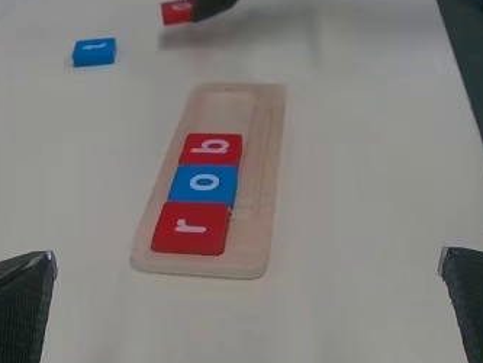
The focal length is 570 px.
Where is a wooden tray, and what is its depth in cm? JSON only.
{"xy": [232, 108], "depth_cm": 36.0}
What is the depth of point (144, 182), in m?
0.310
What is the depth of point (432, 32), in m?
0.437
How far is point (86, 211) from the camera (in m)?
0.294
